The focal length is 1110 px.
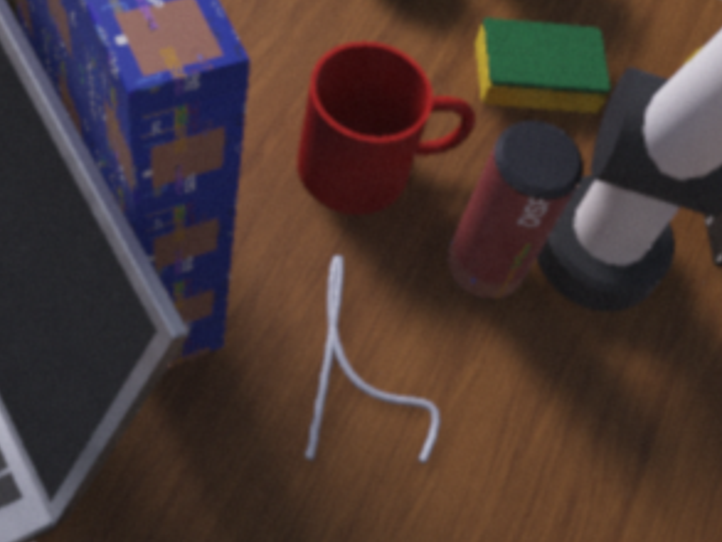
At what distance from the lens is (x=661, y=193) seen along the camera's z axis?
621mm

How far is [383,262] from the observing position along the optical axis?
726 mm

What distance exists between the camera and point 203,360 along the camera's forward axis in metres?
0.678

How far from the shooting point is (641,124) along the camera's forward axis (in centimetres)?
59.9

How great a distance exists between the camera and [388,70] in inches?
28.18

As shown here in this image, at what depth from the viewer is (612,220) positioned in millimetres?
673

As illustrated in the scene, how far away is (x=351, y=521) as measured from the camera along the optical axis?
644mm

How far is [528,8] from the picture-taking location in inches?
33.45
